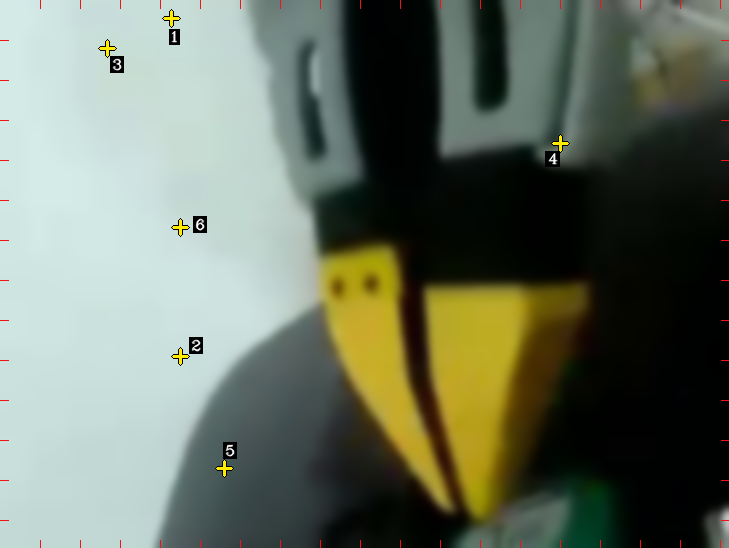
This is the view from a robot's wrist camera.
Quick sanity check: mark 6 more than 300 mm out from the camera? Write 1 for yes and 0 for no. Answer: 1
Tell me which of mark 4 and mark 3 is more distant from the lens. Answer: Mark 3, I'd say.
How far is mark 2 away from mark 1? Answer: ~434 mm
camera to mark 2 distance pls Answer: Depth: 459 mm.
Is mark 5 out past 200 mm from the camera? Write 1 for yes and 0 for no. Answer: 1
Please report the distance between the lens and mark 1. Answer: 652 mm, roughly.
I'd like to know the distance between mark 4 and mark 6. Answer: roughly 481 mm
